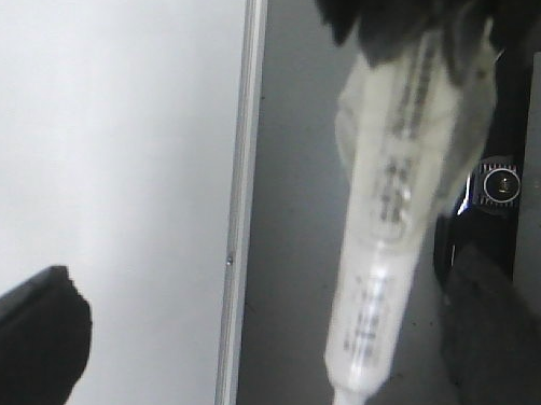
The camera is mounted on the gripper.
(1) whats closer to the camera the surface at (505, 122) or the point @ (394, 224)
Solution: the point @ (394, 224)
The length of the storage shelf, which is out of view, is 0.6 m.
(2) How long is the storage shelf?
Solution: The storage shelf is 0.6 m long.
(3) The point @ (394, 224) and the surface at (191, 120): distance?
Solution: 23.0 centimetres
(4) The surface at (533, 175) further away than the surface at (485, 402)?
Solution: yes
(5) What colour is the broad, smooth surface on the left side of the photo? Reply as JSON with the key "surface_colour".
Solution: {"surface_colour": "white"}
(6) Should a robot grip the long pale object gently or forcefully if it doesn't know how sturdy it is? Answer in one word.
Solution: Gently
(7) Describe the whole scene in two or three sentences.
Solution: A long, pale, blurry object with a wider part near the top is close to the camera, with dark gripper parts around the edges of the view. Behind it, a smooth white area on the left meets a darker grey area along a straight, light-coloured strip. A small dark device with a round part is visible on the right.
